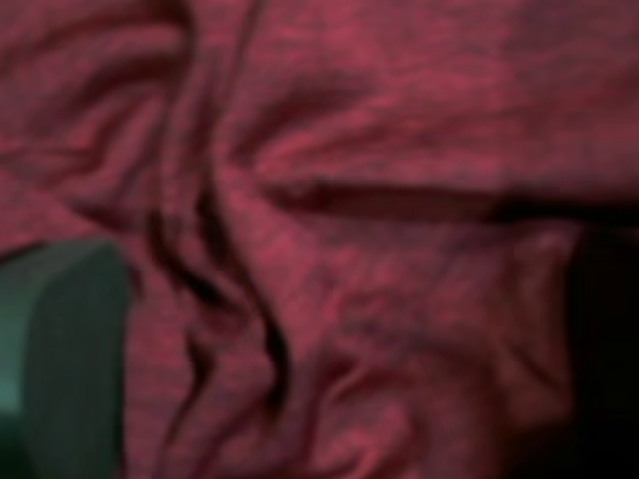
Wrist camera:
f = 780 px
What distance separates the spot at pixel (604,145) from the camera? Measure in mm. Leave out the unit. 109
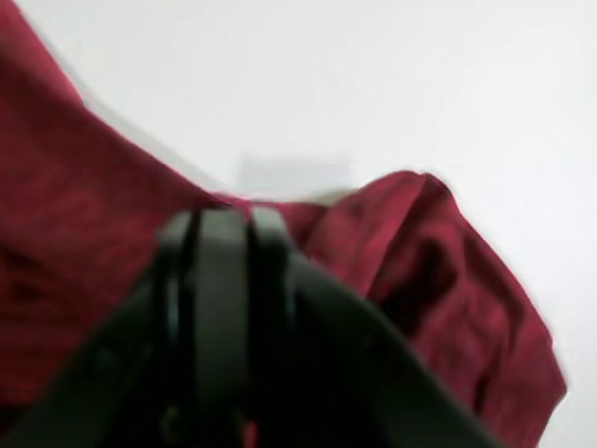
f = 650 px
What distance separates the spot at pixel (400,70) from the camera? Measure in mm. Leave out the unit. 234
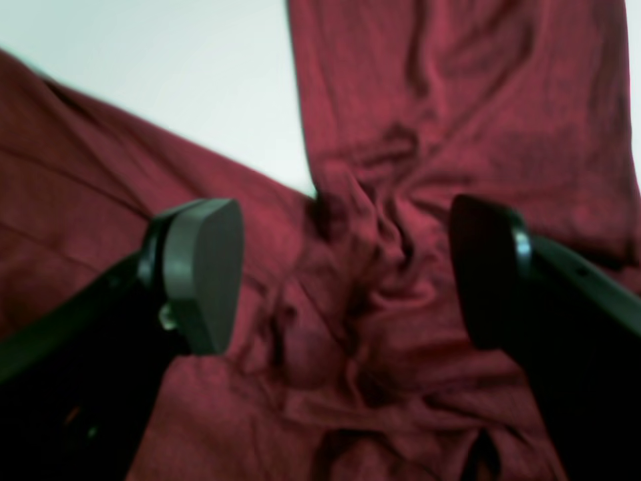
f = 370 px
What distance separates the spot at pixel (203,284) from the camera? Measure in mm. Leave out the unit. 80
